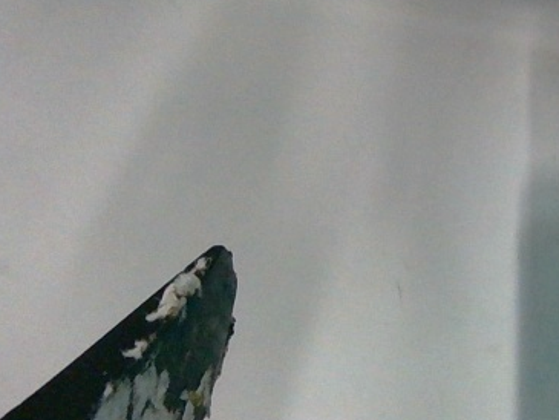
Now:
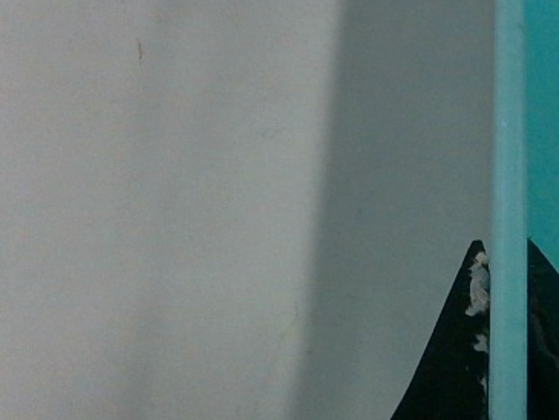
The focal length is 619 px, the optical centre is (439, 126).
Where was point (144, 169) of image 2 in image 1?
[412, 369]
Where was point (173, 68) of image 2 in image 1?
[418, 297]
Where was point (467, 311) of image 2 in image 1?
on the gripper
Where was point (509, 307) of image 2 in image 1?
moved
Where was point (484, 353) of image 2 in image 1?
on the gripper
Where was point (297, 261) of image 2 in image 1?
out of view
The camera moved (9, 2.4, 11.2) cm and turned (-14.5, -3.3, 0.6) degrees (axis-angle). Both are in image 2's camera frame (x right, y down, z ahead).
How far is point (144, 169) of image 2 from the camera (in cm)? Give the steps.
Same point in image 1: (412, 369)
Lens distortion: small
Corrected for the turn = (412, 369) rotated by (14.5, 3.3, -0.6) degrees = (450, 201)
Parallax in x = 450 - 144 = 306 px
Pixels from centre = 450 - 439 = 11 px
Depth = (focal length * move right - pixels from centre * move ahead) / parallax = (619 * 9 - 11 * 11.2) / 306 = (5571 - 123.2) / 306 = 5447.8 / 306 = 17.8 cm
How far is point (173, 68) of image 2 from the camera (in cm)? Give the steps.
Same point in image 1: (418, 297)
Lens distortion: small
Corrected for the turn = (418, 297) rotated by (14.5, 3.3, -0.6) degrees = (455, 136)
Parallax in x = 455 - 173 = 282 px
Pixels from centre = 455 - 439 = 16 px
Depth = (focal length * move right - pixels from centre * move ahead) / parallax = (619 * 9 - 16 * 11.2) / 282 = (5571 - 179.2) / 282 = 5391.8 / 282 = 19.1 cm
